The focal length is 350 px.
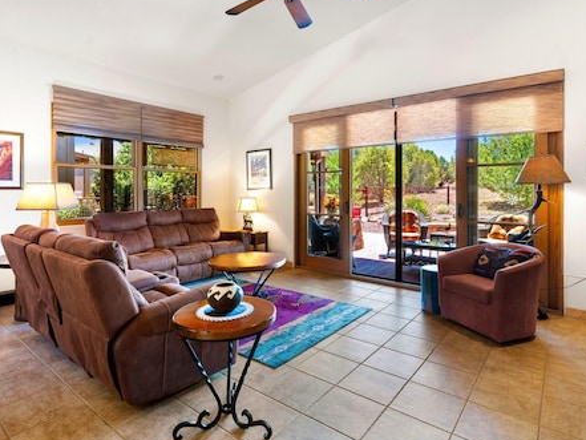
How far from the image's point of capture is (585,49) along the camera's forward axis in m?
3.30

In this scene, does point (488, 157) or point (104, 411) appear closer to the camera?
point (104, 411)

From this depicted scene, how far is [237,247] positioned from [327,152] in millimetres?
2087

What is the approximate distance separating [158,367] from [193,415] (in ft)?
1.11

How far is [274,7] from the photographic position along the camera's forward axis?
13.1 ft

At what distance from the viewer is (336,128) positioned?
5.11 meters

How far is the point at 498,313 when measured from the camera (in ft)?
9.57

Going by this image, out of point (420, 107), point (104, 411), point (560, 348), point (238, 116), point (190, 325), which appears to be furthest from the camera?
point (238, 116)

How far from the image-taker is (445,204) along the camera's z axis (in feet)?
16.7

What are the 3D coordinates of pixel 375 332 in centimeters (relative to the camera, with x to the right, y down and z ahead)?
(75, 101, 325)

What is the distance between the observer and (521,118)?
365 cm

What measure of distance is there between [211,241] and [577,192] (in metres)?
4.77

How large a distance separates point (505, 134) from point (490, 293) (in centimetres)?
192

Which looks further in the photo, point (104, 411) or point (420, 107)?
point (420, 107)

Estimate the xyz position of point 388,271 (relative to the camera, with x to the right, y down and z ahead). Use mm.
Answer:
(1462, 776, 5427)

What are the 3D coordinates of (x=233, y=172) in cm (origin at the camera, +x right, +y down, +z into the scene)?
(-114, -93, 667)

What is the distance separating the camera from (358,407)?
216cm

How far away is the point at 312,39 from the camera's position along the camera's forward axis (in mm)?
4853

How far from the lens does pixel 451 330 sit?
329cm

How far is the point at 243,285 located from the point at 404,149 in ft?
9.47

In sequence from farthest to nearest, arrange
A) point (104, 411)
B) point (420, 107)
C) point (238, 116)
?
point (238, 116) > point (420, 107) > point (104, 411)

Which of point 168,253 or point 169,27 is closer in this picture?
point 169,27

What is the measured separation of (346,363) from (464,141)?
2930 mm
